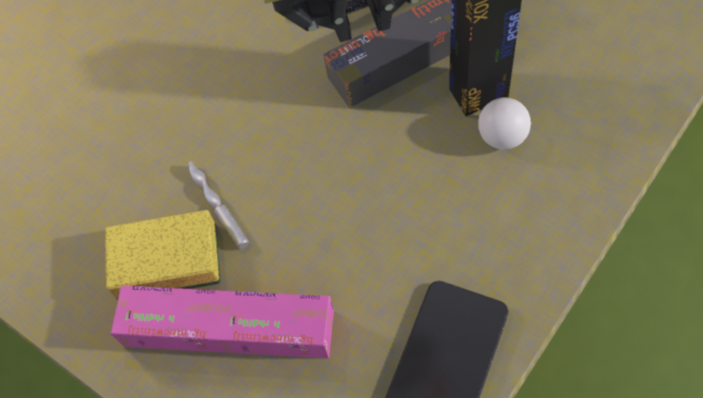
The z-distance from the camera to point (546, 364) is 154.0 cm.
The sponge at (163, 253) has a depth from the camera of 76.3 cm.
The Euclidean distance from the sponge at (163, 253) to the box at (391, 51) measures 28.3 cm.
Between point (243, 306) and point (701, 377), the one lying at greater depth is point (701, 377).
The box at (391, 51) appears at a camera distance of 83.1 cm.
